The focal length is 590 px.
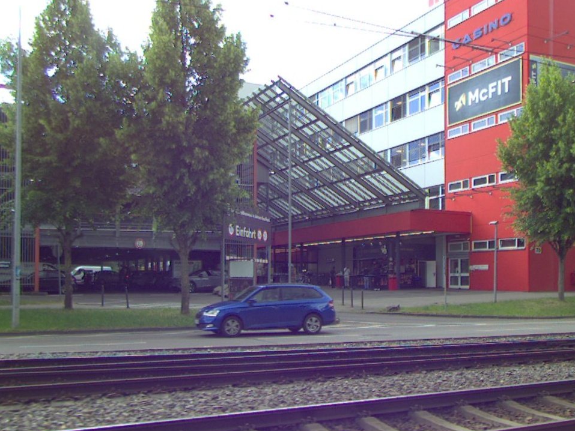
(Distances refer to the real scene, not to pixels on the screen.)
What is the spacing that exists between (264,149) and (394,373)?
134ft

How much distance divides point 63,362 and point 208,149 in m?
14.9

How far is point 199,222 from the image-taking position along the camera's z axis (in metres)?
22.4

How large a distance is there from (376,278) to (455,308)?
1813cm

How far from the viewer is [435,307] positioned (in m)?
27.4

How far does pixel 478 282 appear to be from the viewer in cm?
4344

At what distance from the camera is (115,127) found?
20383 millimetres

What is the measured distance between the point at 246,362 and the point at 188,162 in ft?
48.4

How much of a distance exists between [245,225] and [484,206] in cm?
2275

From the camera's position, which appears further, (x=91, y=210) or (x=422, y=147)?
(x=422, y=147)

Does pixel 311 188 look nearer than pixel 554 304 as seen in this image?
No

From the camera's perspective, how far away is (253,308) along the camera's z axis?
1673cm

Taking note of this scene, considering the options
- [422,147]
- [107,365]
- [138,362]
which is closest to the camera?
[107,365]

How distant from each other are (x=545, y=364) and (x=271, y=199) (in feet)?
159

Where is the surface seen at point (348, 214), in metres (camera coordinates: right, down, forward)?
(4.96, -0.05, 48.88)

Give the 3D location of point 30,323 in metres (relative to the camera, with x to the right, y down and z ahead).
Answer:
(-8.05, 3.25, 18.15)

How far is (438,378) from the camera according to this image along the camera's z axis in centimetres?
785

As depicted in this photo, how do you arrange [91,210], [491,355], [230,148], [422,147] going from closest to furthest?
[491,355] < [230,148] < [91,210] < [422,147]

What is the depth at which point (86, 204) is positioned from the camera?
21951mm

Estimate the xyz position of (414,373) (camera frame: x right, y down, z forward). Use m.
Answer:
(1.79, 2.14, 8.26)

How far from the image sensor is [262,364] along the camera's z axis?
8.68 meters

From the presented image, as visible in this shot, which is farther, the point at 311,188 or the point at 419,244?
the point at 311,188

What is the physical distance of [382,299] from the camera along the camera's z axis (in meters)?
31.0
